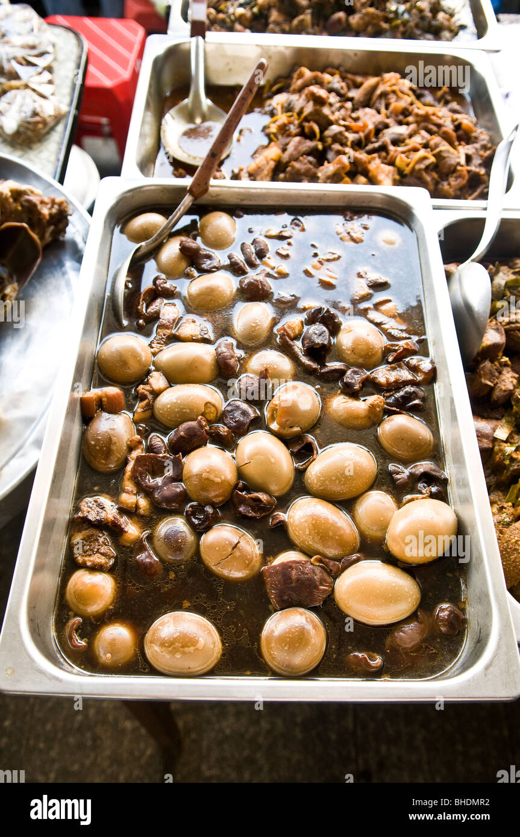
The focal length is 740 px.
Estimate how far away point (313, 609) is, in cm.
48.5
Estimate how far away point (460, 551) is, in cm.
50.3
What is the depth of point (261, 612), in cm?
48.5
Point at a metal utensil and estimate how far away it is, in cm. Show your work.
Pixel: (191, 189)
Endpoints: (114, 312), (264, 61)
Span in the image = √((264 - 114)² + (312 - 61)²) = 292 px
True span ≈ 23.9 cm
Depth = focal length · true span / span in the image = 740 · 23.9 / 292 = 60.6 cm
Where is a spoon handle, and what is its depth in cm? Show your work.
Pixel: (495, 195)
Endpoints: (478, 260), (517, 124)
Span in the image = √((517 - 478)² + (260 - 124)²) = 141 px
True span ≈ 13.2 cm
Depth = focal length · true span / span in the image = 740 · 13.2 / 141 = 69.3 cm
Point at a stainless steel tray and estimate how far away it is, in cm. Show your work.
Pixel: (282, 60)
Endpoints: (138, 84), (496, 84)
Span in the image = 496 - 138 = 358 px
True span ≈ 40.3 cm
Depth = focal length · true span / span in the image = 740 · 40.3 / 358 = 83.3 cm
